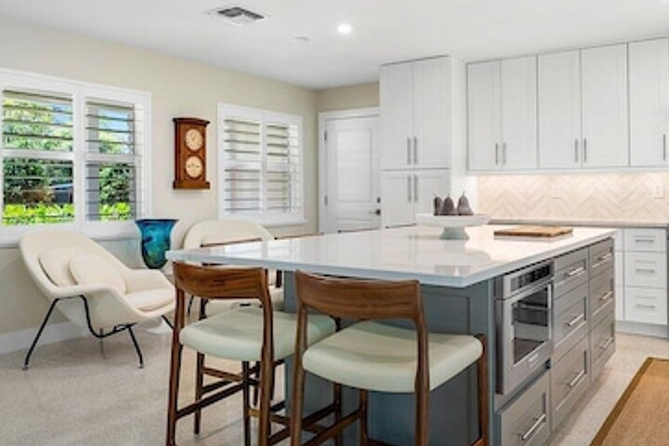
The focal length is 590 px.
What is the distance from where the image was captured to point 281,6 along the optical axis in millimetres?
4163

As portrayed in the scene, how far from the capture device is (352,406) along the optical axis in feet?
8.14

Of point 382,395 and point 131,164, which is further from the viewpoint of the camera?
point 131,164

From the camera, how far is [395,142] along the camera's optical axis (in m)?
6.03

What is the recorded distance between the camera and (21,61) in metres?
4.47

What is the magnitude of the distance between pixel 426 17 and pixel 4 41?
3170mm

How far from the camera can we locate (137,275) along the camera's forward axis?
15.3 ft

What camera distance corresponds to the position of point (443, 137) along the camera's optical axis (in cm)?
573

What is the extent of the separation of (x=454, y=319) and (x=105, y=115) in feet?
13.1

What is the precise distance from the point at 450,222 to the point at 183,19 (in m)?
2.76

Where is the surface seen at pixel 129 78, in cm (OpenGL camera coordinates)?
(-182, 129, -522)

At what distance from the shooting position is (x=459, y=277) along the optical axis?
5.83 ft

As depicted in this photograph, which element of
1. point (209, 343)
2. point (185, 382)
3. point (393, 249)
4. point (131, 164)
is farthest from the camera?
point (131, 164)

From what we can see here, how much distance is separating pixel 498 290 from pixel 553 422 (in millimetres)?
975

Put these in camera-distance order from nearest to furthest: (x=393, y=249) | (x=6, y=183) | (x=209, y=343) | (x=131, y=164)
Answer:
1. (x=209, y=343)
2. (x=393, y=249)
3. (x=6, y=183)
4. (x=131, y=164)

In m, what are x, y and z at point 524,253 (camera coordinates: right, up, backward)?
(0.78, -0.12, -2.41)

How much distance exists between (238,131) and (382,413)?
4.52 m

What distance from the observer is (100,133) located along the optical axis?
5.05m

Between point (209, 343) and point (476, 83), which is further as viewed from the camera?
point (476, 83)

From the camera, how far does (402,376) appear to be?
1.77 m

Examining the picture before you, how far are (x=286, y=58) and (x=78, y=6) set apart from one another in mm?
2084

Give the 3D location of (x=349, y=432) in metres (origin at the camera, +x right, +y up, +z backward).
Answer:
(0.06, -0.86, -2.49)

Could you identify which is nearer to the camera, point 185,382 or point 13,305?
point 185,382
